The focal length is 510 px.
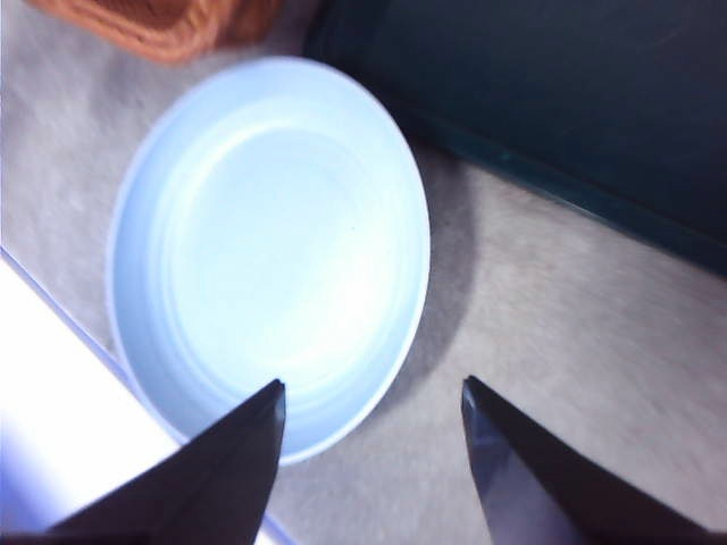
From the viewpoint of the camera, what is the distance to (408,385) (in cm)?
23.5

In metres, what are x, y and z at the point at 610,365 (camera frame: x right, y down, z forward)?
(0.091, 0.036, 0.197)

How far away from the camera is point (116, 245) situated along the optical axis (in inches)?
11.69

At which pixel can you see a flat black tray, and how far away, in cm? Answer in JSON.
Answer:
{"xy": [545, 92], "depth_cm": 21.5}

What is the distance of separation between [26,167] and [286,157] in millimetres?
249

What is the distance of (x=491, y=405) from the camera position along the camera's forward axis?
103 mm

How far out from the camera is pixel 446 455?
224 mm

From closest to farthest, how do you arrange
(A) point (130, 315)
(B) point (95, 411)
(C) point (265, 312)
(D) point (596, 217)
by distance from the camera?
(D) point (596, 217) → (C) point (265, 312) → (A) point (130, 315) → (B) point (95, 411)

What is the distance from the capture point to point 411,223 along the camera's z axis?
0.235 m

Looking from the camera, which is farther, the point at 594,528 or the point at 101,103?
the point at 101,103

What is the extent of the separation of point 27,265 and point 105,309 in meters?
0.095

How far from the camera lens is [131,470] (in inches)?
12.46

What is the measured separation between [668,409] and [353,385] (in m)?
0.129

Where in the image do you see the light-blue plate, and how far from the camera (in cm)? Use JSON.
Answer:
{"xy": [274, 239], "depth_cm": 27.9}

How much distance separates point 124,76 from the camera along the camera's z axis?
351 mm

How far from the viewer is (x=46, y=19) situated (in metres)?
0.402

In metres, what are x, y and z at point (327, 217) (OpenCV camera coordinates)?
(-0.023, -0.028, 0.263)

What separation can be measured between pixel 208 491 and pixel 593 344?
0.166 meters

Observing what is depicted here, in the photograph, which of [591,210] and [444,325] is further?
[444,325]
